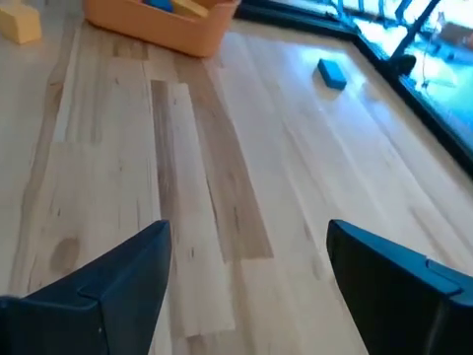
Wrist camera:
How far must the end effector move forward until its tips are level with the yellow cube, in millimeters? Leave out the unit. 271
displacement to the blue block, fingertip origin, gripper axes
[millimeters] right 152, then up 35, then forward 413
Exercise: find the lateral displacement from the fingertips to the yellow cube. [millimeters] left 225
In the wrist-mounted camera's picture, how far above or below the tool's aim does the yellow cube appear, in millimeters? up 94
